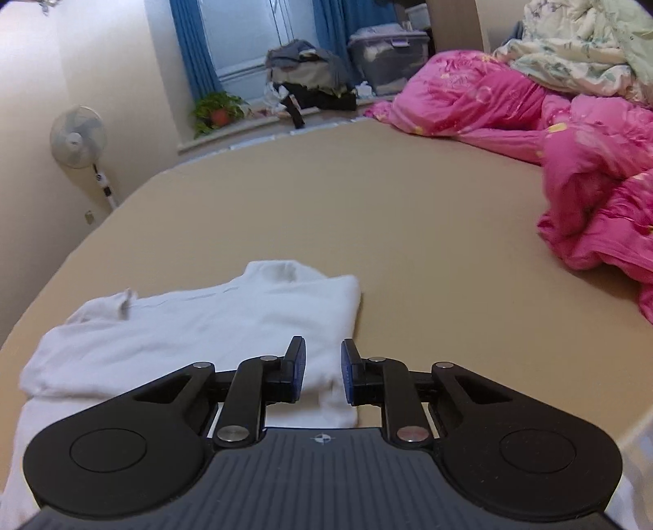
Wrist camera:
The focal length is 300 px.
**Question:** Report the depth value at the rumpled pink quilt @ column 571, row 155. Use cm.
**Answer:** 25 centimetres.

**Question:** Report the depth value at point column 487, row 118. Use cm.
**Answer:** 70 centimetres.

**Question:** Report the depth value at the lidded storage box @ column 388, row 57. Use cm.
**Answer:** 155 centimetres.

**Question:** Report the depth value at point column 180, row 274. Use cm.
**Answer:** 45 centimetres.

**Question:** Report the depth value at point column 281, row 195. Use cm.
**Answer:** 65 centimetres.

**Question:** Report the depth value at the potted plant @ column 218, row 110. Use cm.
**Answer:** 189 centimetres.

